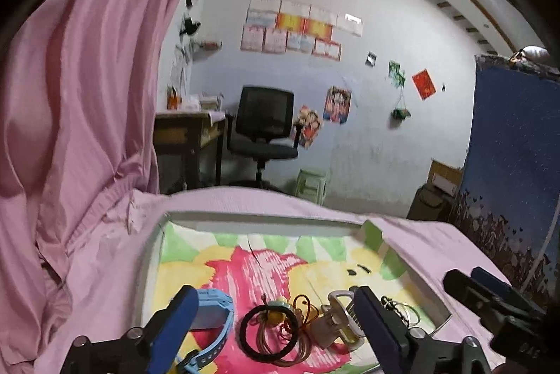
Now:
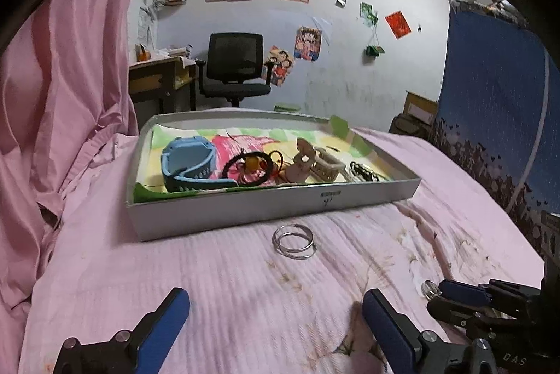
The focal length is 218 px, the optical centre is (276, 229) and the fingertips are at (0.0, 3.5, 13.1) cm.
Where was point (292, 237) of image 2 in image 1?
out of view
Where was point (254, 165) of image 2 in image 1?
[277, 320]
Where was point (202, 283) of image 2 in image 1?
out of view
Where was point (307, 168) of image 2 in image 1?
[336, 329]
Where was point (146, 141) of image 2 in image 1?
[155, 249]
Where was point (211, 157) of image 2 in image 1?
[228, 326]
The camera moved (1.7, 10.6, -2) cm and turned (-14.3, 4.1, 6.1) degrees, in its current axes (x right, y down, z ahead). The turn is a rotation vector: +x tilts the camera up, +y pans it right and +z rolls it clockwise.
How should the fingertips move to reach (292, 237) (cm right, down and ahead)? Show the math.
Match in image 1: out of view, so can't triangulate
Depth by eye ≈ 16.4 cm
Right of the camera = (x − centre x) × depth ÷ focal length = (292 − 276) × 16.4 ÷ 218 = 1.2 cm
Down from the camera = (y − centre y) × depth ÷ focal length = (237 − 229) × 16.4 ÷ 218 = 0.6 cm
Offset = (right, down, depth) − fingertips = (1.2, 0.6, 16.4) − (0.0, 3.5, 13.1) = (1.2, -2.9, 3.3) cm
Between the fingers? no
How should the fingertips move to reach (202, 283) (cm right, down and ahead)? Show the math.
Match in image 1: out of view, so can't triangulate
Depth by eye ≈ 11.9 cm
Right of the camera ≈ -4.3 cm
Down from the camera ≈ 3.1 cm
Offset = (right, down, depth) − fingertips = (-4.3, 3.1, 11.9) − (0.0, 3.5, 13.1) = (-4.3, -0.4, -1.2) cm
Between the fingers? maybe
